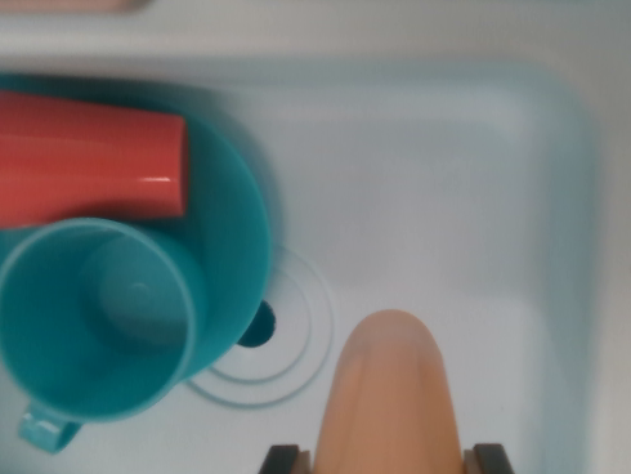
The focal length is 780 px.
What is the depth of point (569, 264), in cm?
22.8
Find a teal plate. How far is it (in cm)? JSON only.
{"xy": [235, 223], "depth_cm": 25.5}
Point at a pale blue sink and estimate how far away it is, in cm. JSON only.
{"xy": [488, 210], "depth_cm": 26.3}
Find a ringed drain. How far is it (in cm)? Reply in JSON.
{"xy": [289, 339], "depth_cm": 27.0}
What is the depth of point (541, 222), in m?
0.256
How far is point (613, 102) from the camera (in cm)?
19.9
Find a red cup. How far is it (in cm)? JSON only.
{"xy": [81, 160], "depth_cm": 22.3}
